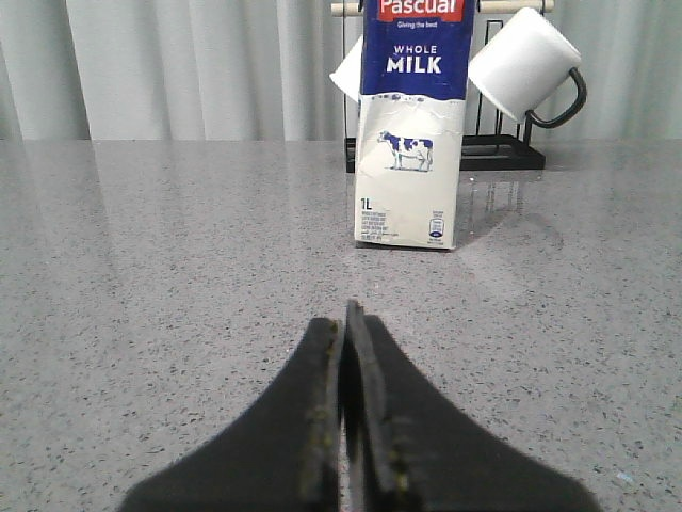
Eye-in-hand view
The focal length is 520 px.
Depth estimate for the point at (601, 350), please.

27.1 centimetres

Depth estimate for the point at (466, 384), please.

24.7 centimetres

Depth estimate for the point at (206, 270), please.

36.7 centimetres

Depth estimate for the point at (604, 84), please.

74.6 centimetres

